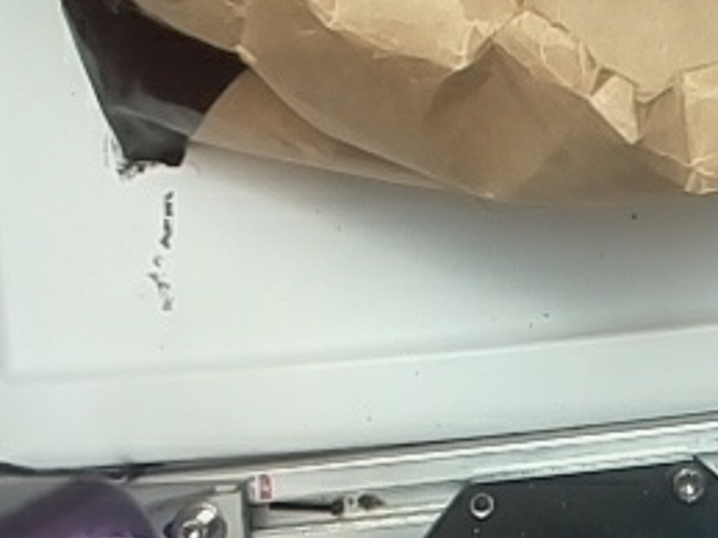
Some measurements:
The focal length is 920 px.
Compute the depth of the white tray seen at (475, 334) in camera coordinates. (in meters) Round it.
About 0.28m.
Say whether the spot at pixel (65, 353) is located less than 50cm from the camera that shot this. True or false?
True.
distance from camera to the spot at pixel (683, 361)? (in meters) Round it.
Maybe 0.27m.
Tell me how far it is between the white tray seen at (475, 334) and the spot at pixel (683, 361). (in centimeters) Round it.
approx 6cm
